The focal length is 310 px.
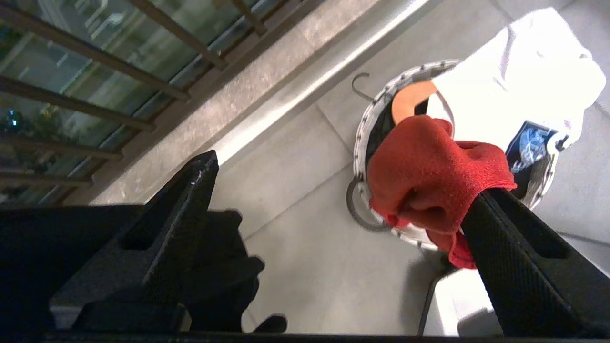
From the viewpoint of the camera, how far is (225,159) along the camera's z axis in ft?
3.38

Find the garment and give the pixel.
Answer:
(429,166)

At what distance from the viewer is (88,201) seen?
3.008 ft

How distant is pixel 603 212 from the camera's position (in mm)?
807

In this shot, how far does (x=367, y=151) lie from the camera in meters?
0.67

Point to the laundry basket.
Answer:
[367, 128]

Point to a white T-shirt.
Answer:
[520,76]
